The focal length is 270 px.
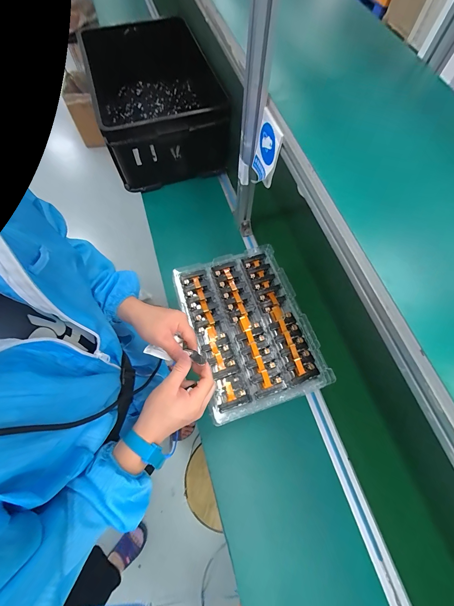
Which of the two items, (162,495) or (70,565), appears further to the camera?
(162,495)

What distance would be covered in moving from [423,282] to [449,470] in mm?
515

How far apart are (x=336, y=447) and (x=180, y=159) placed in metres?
1.022

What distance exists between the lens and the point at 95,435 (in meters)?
0.363

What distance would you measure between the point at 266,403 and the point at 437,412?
0.305 m

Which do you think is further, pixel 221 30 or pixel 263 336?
pixel 221 30

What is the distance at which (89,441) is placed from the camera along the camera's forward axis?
0.359 m

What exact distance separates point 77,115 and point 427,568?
2.705 meters

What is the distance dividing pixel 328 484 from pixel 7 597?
639 mm

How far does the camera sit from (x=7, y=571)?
209 mm

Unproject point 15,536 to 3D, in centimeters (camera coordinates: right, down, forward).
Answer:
(-18.3, 20.2, 23.1)

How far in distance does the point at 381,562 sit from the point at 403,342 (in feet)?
1.886

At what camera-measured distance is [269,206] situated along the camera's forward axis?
0.962m

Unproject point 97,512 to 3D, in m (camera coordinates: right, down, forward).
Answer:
(-0.169, 0.274, 0.350)

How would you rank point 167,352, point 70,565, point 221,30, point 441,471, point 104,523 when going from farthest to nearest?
point 221,30
point 441,471
point 167,352
point 104,523
point 70,565

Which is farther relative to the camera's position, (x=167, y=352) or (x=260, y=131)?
(x=260, y=131)

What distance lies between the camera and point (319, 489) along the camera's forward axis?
0.657 meters

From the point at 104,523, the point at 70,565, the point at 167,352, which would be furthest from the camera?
the point at 167,352

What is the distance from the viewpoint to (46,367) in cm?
26.2

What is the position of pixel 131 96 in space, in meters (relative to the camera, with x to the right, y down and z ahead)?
(-0.388, -0.840, 1.085)

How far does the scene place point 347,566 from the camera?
1.883 feet

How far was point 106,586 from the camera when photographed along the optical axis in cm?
107.4

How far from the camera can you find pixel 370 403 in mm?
743
